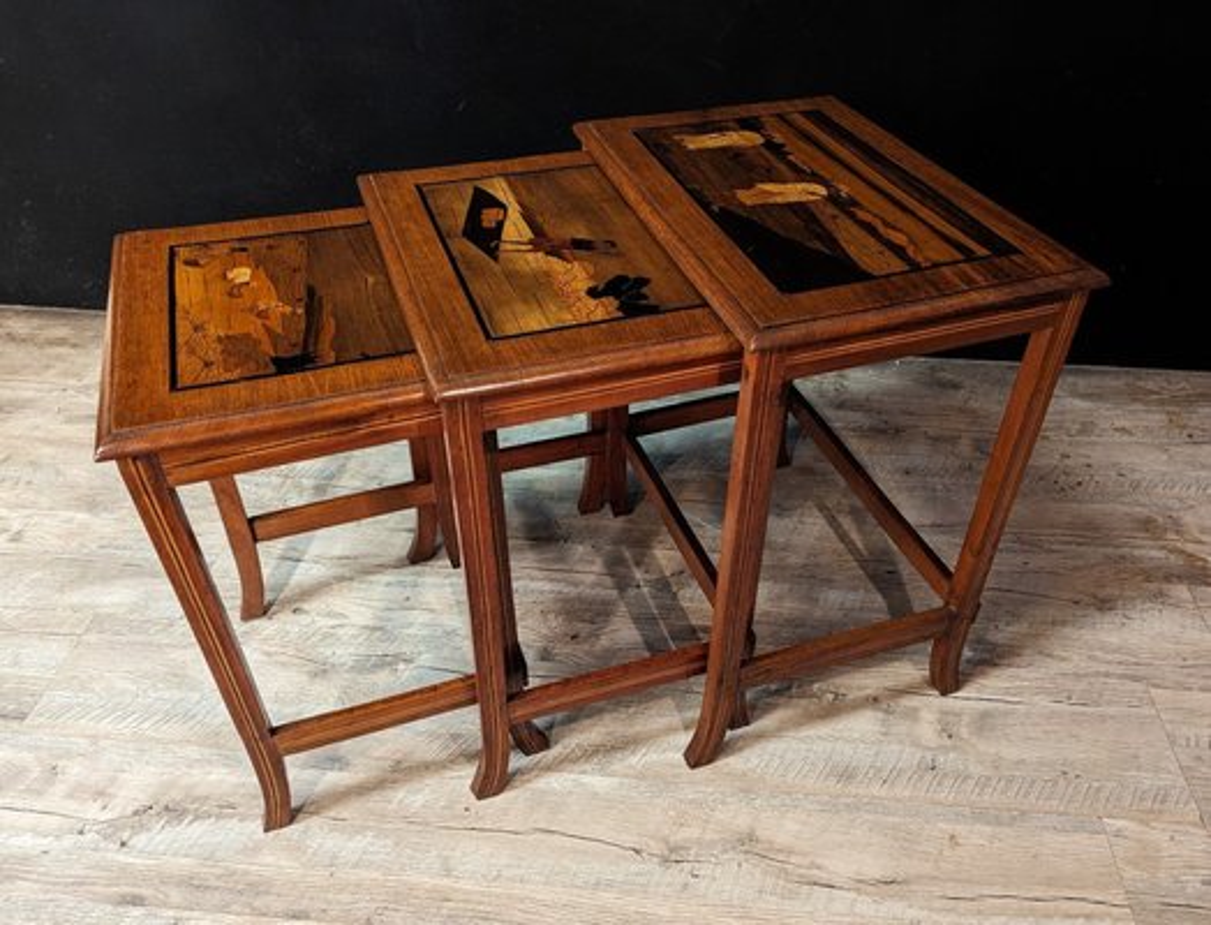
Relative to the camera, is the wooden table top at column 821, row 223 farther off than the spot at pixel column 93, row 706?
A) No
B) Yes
A) No

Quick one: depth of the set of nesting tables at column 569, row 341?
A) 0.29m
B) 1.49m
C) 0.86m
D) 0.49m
B) 1.49m

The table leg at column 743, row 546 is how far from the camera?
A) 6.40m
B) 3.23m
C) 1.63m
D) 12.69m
C) 1.63m

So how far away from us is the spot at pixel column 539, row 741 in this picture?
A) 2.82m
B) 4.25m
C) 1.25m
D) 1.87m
D) 1.87m

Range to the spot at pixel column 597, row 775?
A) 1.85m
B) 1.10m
A) 1.85m

